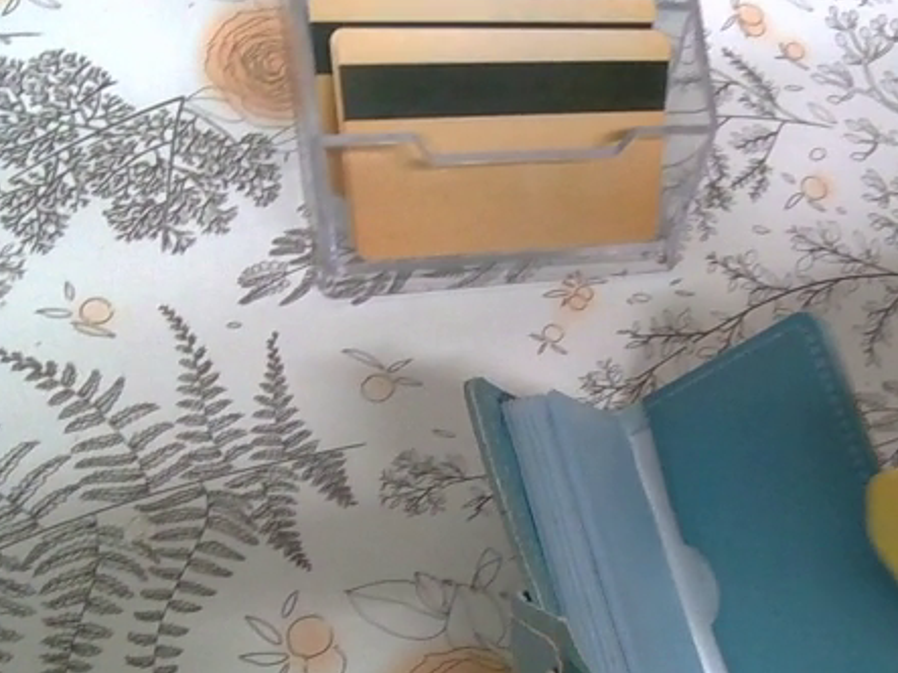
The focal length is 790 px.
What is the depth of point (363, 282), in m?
0.218
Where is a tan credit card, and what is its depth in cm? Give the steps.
Position in the image: (479, 90)
Opposite edges: (500, 28), (504, 249)
Size in the image = √((504 − 500)² + (249 − 28)²) = 221 px
True size ≈ 5.4 cm
Distance from the camera = focal length × true size ÷ size in the image = 790 × 5.4 ÷ 221 = 19.3 cm
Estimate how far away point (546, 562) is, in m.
0.148
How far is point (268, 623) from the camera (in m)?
0.192
